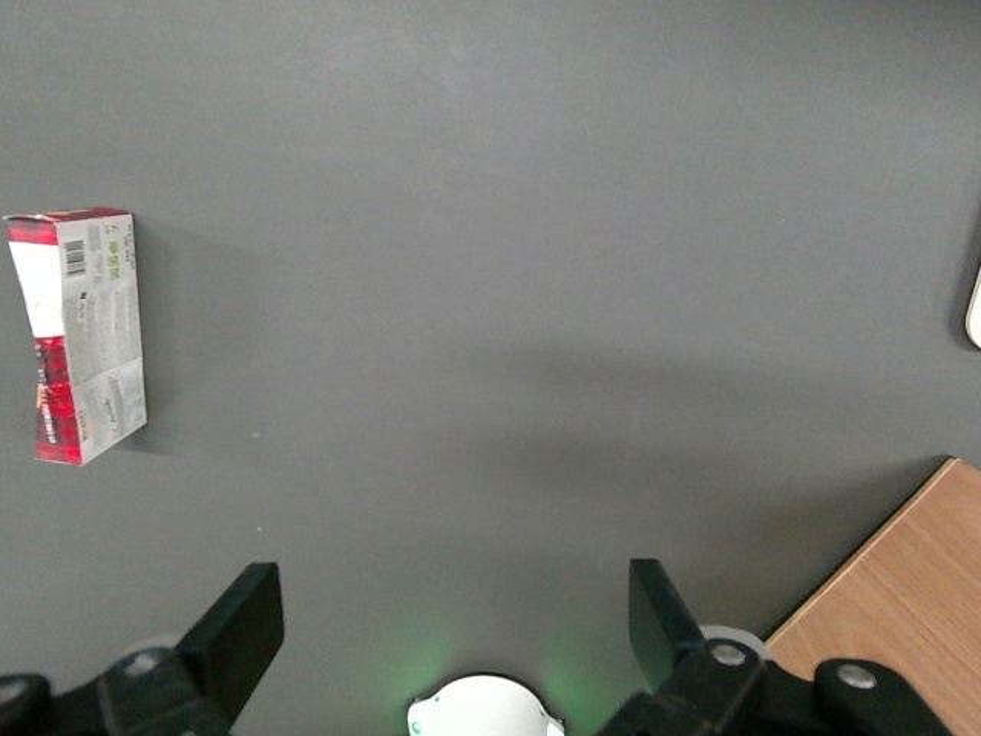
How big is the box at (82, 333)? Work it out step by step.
Actual span ≈ 21.1 cm
Edge pixels: (68, 211), (96, 455)
Span in the image = √((96 - 68)² + (455 - 211)²) = 246 px
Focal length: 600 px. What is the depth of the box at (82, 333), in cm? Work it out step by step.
Depth = focal length × actual span / span in the image = 600 × 21.1 / 246 = 51.5 cm
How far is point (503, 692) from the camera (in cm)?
67.8
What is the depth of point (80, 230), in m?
0.478
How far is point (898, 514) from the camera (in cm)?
59.9
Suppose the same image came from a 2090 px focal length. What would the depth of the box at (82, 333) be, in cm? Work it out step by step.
Depth = focal length × actual span / span in the image = 2090 × 21.1 / 246 = 179.3 cm
